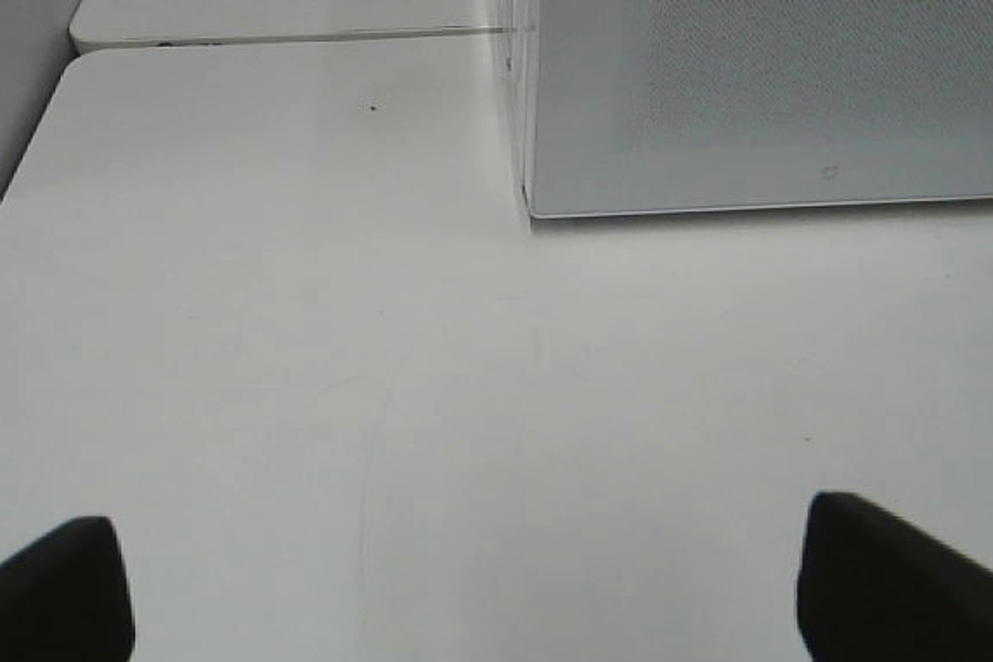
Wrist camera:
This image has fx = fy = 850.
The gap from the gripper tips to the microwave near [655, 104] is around 405 millimeters.
